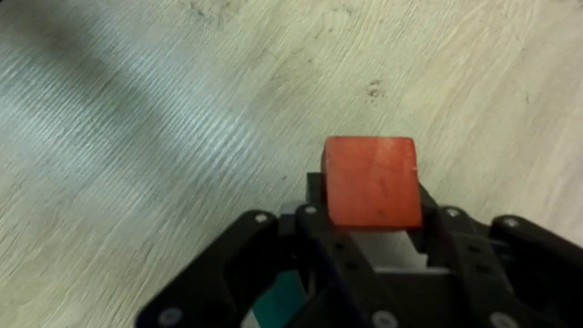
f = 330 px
**width of the orange block? Tell me briefly.**
Maybe 3.9 centimetres.

